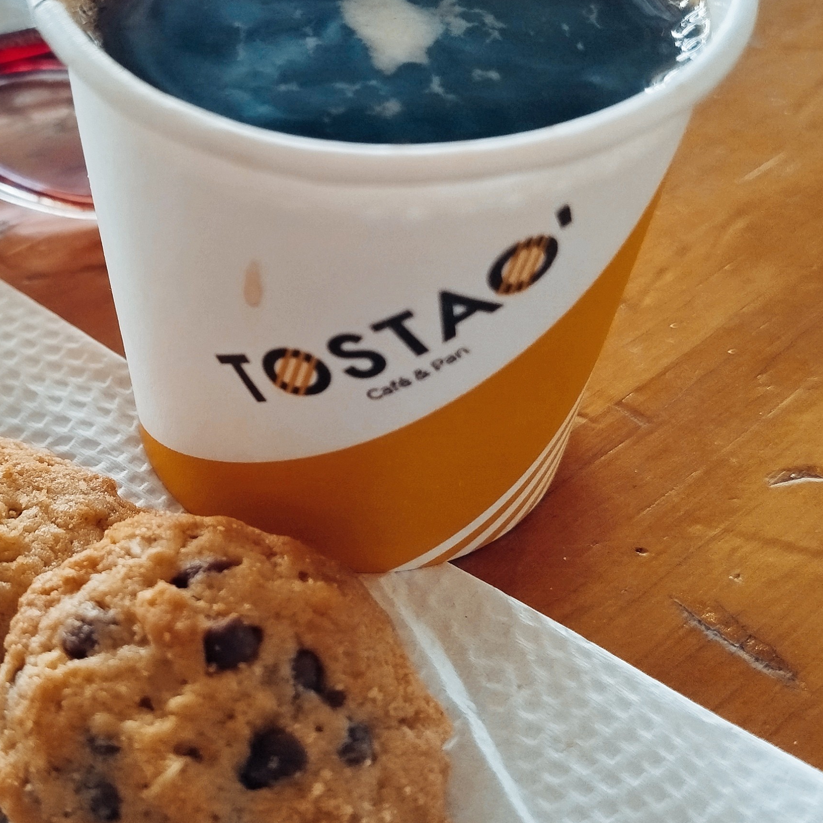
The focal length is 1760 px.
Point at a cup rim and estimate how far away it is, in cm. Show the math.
Location: (382, 155)
Edges: (30, 6), (745, 40)
Span in pixels = sqrt((745 - 30)**2 + (40 - 6)**2) = 716 px
True span ~ 6.6 cm
Depth = focal length * true span / span in pixels = 1760 * 6.6 / 716 = 16.2 cm
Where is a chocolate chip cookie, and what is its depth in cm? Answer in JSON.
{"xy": [221, 747], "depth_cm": 16.5}
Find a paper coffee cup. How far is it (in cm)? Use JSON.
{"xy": [371, 253], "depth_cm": 16.6}
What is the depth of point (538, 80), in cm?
17.8
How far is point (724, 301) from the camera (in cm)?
23.3
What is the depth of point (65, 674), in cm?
16.6
